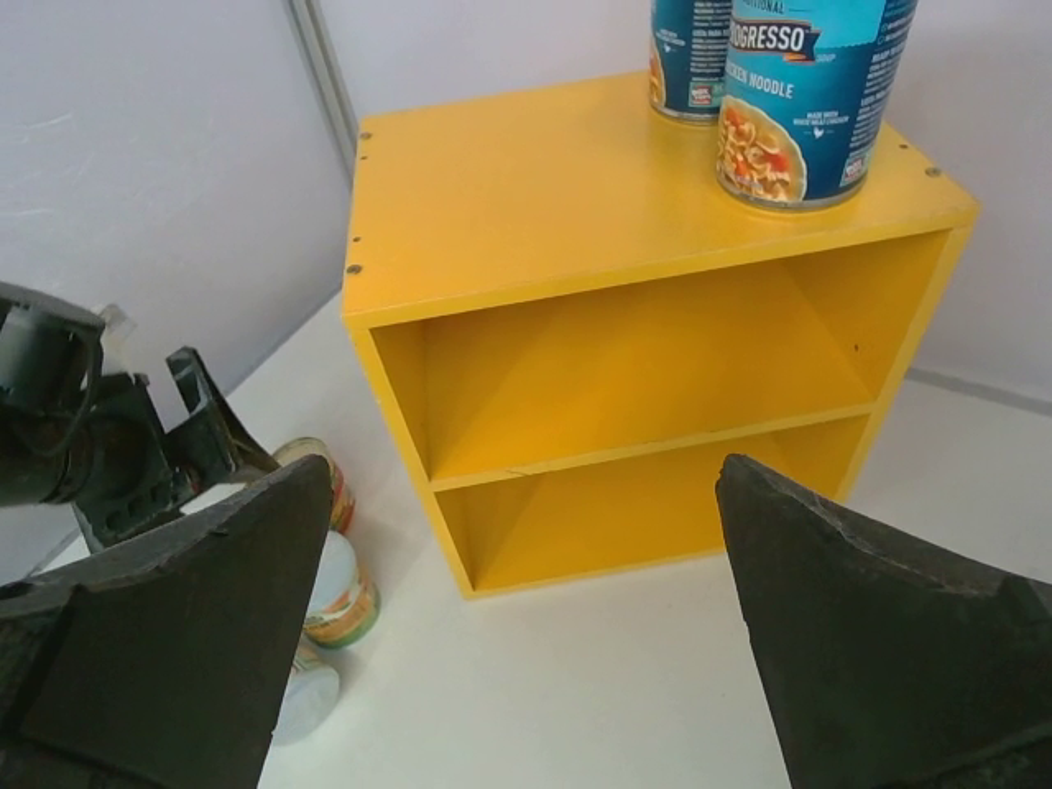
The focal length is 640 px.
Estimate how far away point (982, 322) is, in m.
0.659
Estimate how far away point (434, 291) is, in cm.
34.1
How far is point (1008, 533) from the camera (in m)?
0.576
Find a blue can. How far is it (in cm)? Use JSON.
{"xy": [812, 64], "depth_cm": 29.6}
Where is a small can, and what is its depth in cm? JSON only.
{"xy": [687, 28], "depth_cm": 39.0}
